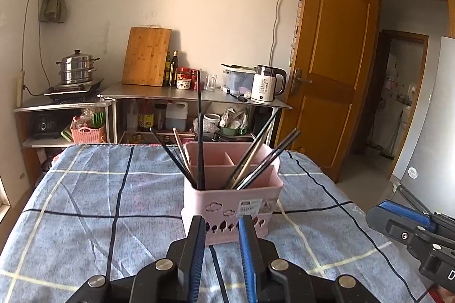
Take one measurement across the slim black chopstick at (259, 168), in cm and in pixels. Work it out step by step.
Physical span ≈ 12.0 cm
Edges: (238, 190), (298, 130)
Apparent span = √((298 - 238)² + (190 - 130)²) = 85 px
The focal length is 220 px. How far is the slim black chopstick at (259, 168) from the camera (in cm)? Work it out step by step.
Distance from the camera = focal length × physical span / apparent span = 220 × 12.0 / 85 = 31.1 cm
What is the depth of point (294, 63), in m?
1.366
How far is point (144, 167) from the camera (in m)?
0.522
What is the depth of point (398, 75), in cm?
263.3
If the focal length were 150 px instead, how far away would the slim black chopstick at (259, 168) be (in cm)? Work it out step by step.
Distance from the camera = focal length × physical span / apparent span = 150 × 12.0 / 85 = 21.2 cm
